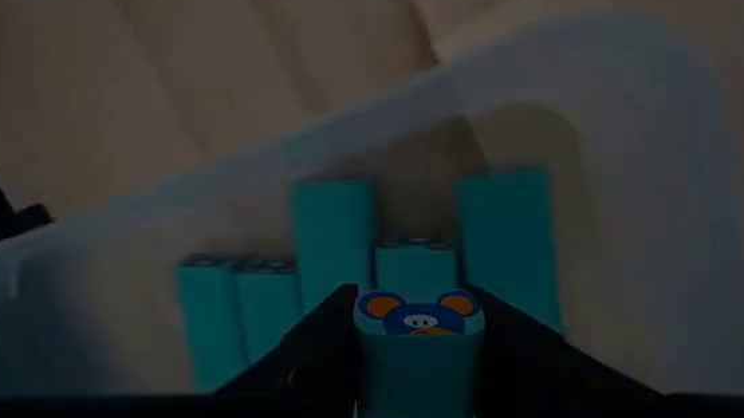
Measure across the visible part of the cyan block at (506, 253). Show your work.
Real size ≈ 2.5 cm
Endpoints: (463, 257), (554, 249)
Size in pixels = √((554 − 463)² + (257 − 249)²) = 91 px
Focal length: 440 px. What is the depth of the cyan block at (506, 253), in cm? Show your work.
Distance from the camera = focal length × real size / size in pixels = 440 × 2.5 / 91 = 12.1 cm
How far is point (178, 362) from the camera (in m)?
0.192
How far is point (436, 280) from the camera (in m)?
0.131
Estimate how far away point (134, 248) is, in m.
0.186
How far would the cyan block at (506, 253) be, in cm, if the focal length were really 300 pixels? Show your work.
Distance from the camera = focal length × real size / size in pixels = 300 × 2.5 / 91 = 8.2 cm
